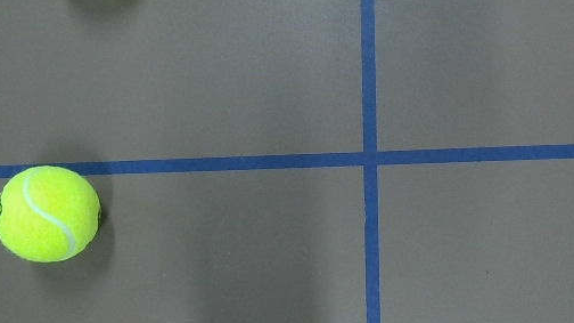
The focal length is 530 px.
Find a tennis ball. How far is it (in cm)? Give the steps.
Location: (46, 207)
Endpoints: (46, 166), (46, 261)
Size in pixels = 261 − 166 = 95 px
Actual size ≈ 6.5 cm
Distance from the camera = focal length × actual size ÷ size in pixels = 530 × 6.5 ÷ 95 = 36.3 cm
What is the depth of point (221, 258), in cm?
39.5
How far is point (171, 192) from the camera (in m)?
0.400
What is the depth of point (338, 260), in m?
0.387
